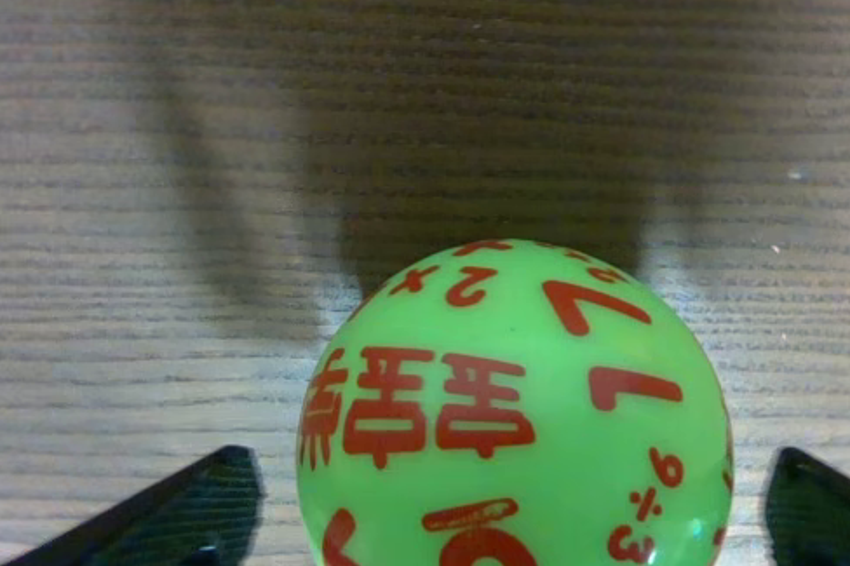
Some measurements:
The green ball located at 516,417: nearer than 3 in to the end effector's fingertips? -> Yes.
